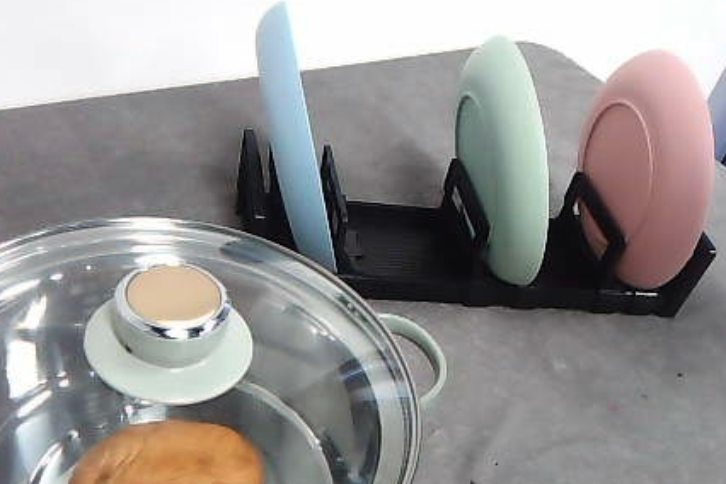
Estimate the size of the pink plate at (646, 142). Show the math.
Physical span ~ 17.5 cm
Edges: (618, 69), (687, 260)
Span in pixels = sqrt((687 - 618)**2 + (260 - 69)**2) = 203 px
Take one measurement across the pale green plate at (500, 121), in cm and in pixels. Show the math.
Physical span ~ 19.3 cm
Edges: (487, 43), (517, 283)
Span in pixels = sqrt((517 - 487)**2 + (283 - 43)**2) = 242 px
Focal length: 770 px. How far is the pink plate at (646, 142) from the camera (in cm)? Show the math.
Distance from the camera = focal length * physical span / span in pixels = 770 * 17.5 / 203 = 66.4 cm
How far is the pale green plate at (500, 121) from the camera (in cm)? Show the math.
Distance from the camera = focal length * physical span / span in pixels = 770 * 19.3 / 242 = 61.4 cm
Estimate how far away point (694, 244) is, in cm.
62.0
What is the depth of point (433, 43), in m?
1.04
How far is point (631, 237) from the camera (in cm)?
65.5
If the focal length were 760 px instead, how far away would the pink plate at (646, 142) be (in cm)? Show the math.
Distance from the camera = focal length * physical span / span in pixels = 760 * 17.5 / 203 = 65.5 cm
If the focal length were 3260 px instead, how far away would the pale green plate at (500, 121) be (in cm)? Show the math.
Distance from the camera = focal length * physical span / span in pixels = 3260 * 19.3 / 242 = 260.0 cm
